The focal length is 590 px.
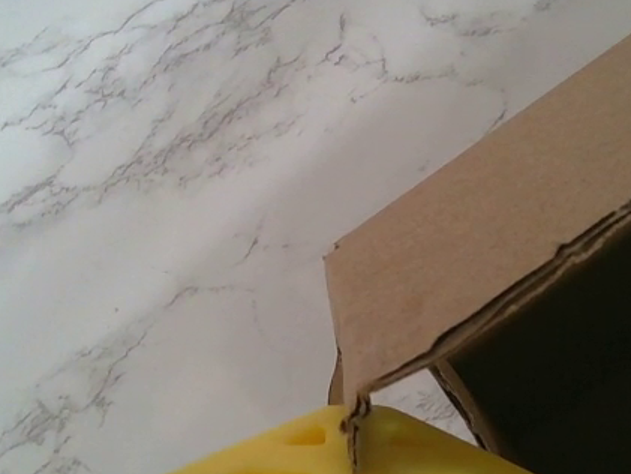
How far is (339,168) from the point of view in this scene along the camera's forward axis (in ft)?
0.934

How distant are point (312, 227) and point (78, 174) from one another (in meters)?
0.140

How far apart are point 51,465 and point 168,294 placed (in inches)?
3.88

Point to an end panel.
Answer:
[579, 215]

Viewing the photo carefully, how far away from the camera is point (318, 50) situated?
1.009ft

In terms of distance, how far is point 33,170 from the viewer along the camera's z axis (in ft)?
1.116

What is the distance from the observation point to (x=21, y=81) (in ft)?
1.187

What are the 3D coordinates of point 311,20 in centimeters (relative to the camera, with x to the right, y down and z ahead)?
(-0.2, -11.4, 31.4)

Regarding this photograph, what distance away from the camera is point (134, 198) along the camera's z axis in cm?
31.4

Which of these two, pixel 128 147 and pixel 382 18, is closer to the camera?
pixel 382 18

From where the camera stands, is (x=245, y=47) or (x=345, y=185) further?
(x=245, y=47)

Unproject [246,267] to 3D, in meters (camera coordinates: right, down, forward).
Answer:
(-0.033, 0.015, 0.284)

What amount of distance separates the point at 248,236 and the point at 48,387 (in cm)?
12.6

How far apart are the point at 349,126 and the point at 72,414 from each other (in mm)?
195

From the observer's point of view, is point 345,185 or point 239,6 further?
point 239,6

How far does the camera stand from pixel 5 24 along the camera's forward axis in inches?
14.95

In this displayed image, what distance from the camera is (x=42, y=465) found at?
286mm

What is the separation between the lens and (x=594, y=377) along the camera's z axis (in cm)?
20.4
